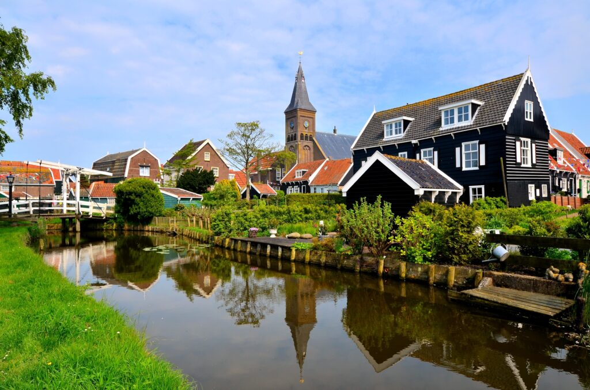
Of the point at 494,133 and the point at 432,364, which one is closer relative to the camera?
the point at 432,364

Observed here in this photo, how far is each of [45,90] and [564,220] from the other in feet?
82.7

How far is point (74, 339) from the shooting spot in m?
5.21

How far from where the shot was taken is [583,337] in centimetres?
699

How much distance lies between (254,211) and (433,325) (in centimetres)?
1526

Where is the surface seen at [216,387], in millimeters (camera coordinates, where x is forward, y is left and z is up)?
(5531, 1179, -2919)

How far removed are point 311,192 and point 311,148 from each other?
2022 centimetres

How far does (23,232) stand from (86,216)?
11508 millimetres

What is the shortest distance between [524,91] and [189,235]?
23.8 metres

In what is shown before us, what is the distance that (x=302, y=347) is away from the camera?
722 cm

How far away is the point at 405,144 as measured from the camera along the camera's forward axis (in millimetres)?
26297

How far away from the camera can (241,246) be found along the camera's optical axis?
20.1 m

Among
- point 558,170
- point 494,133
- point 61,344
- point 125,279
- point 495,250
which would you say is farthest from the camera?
point 558,170

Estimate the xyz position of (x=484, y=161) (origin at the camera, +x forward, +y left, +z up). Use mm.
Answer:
(21484, -11102, 1977)

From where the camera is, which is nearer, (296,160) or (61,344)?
(61,344)

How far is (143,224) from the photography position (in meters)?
33.0

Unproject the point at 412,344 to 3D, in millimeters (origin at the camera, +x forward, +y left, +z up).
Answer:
(7199, -2305, -2950)

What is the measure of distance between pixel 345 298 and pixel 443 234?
3675mm

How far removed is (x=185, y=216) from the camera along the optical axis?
31.5 m

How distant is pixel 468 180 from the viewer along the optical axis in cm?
2245

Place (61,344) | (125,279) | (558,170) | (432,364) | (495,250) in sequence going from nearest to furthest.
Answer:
(61,344) → (432,364) → (495,250) → (125,279) → (558,170)

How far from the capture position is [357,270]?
44.4ft
